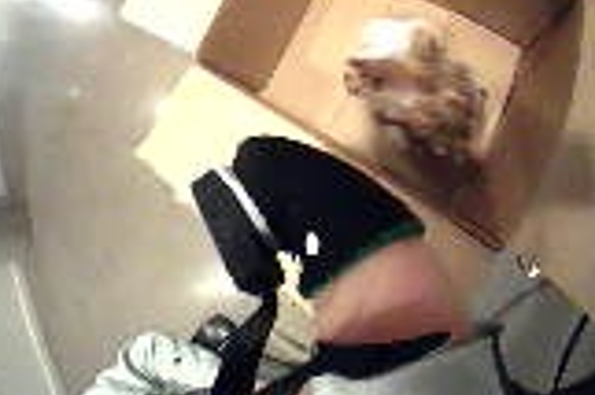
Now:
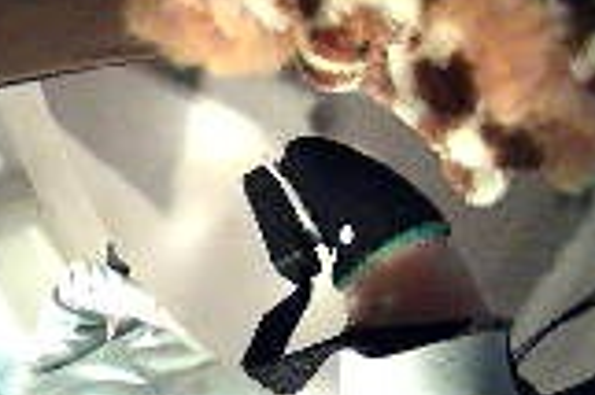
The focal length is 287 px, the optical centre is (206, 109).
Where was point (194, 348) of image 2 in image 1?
out of view
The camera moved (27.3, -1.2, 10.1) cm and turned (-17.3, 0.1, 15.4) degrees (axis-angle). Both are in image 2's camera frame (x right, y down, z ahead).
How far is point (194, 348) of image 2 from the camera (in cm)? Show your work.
Same point in image 1: out of view, so can't triangulate
Depth ~ 40.3 cm
